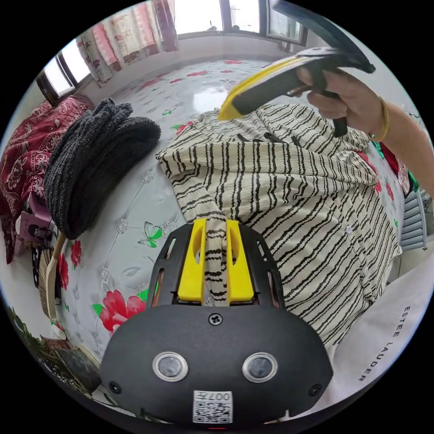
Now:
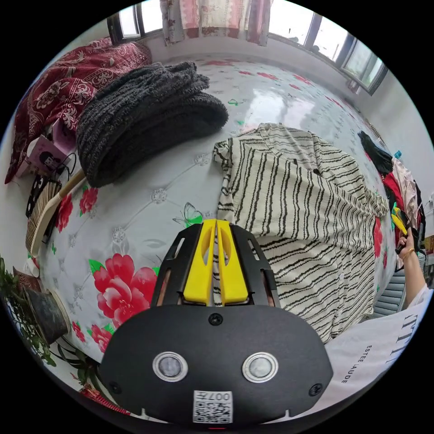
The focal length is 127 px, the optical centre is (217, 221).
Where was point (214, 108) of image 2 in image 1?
[143, 127]
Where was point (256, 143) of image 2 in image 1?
[194, 137]
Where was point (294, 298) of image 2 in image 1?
[300, 277]
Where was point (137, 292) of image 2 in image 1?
hidden
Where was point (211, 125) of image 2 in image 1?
[147, 142]
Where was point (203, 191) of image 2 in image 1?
[155, 204]
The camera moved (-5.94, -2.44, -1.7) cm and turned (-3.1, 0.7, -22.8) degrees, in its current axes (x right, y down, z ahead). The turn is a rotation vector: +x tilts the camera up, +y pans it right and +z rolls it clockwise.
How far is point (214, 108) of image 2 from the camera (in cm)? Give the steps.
Same point in image 1: (143, 127)
Lens distortion: too large to triangulate
Depth ≈ 19.8 cm
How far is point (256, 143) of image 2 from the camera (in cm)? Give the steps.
Same point in image 1: (194, 137)
Lens distortion: too large to triangulate
Depth ≈ 23.1 cm
